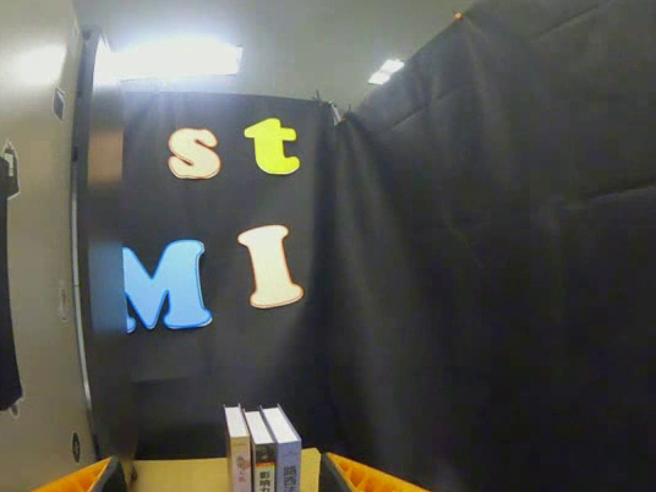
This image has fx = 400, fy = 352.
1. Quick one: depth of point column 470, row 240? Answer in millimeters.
About 325 mm.
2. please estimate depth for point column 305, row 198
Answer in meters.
Point column 305, row 198 sits about 0.491 m away.
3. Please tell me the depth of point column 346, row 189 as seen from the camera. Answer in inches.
Maybe 19.3 in.
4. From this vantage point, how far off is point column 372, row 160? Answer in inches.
It's roughly 18.4 in from the lens.
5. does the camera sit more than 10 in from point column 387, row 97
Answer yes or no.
Yes
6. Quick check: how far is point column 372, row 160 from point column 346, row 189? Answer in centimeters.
About 5.3 cm apart.
